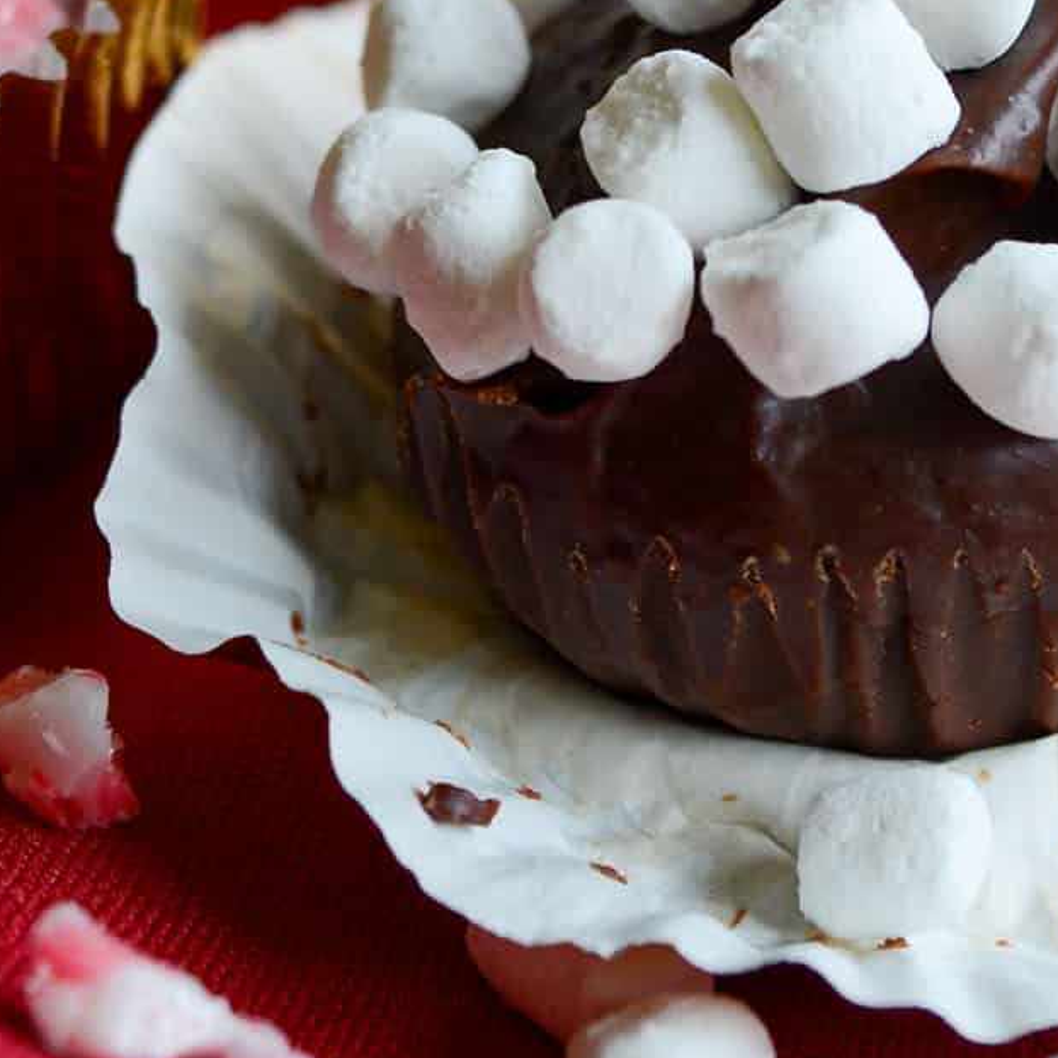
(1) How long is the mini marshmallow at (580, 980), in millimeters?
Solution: It's about 12 mm long.
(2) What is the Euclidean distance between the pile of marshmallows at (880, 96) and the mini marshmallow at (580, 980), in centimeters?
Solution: 4.8 cm
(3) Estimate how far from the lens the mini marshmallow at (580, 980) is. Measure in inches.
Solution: Maybe 9.7 in.
